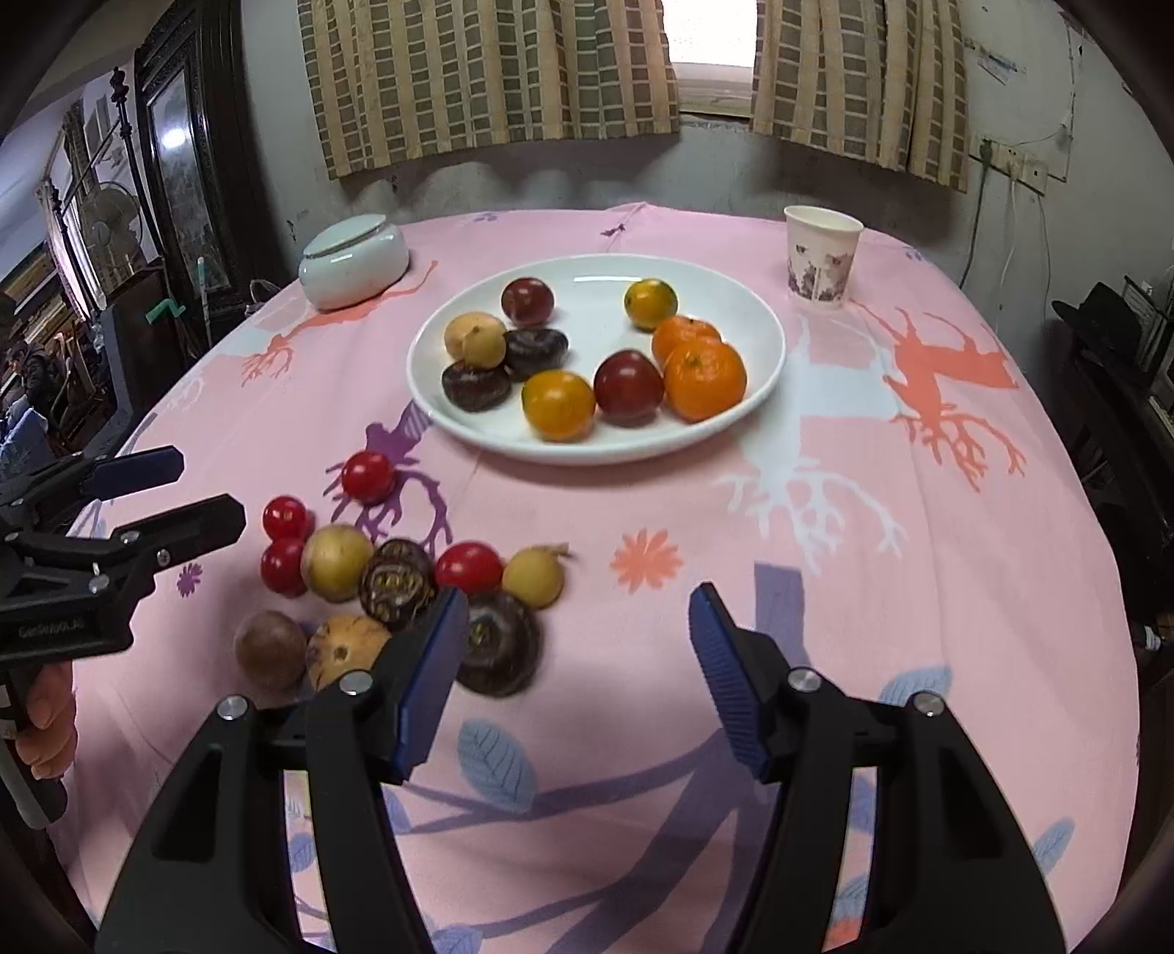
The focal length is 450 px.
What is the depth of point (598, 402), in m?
0.245
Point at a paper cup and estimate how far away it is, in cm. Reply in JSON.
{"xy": [821, 236], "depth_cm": 28.9}
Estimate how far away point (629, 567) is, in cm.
20.3
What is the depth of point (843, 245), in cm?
28.9
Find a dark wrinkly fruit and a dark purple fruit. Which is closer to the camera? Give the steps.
Dark wrinkly fruit: at (475, 389), depth ≈ 26.4 cm
Dark purple fruit: at (503, 641), depth ≈ 16.2 cm
Compare the depths: 16.2 < 26.4
Closer: dark purple fruit
